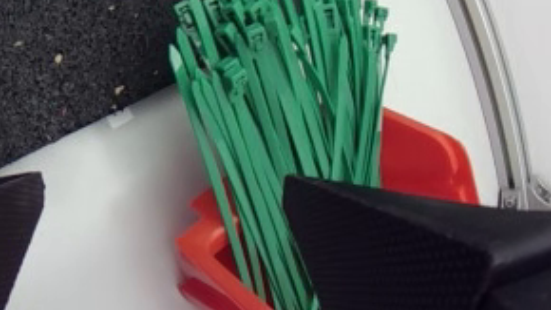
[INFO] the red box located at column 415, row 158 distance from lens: 0.247 metres.
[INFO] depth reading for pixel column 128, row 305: 0.243 metres.
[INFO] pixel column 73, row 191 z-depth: 0.222 metres.
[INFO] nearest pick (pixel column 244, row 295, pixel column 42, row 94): Pixel column 244, row 295.
